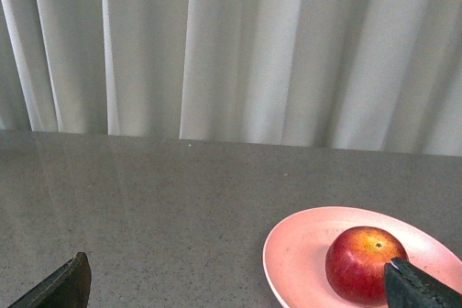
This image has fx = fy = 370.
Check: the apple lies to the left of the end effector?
No
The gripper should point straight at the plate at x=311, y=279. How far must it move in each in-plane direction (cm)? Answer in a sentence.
The move is 11.8 cm to the right and 22.4 cm down.
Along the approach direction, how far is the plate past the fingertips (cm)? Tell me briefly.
About 23.2 cm.
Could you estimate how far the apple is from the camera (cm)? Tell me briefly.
Somewhere near 35.2 cm.
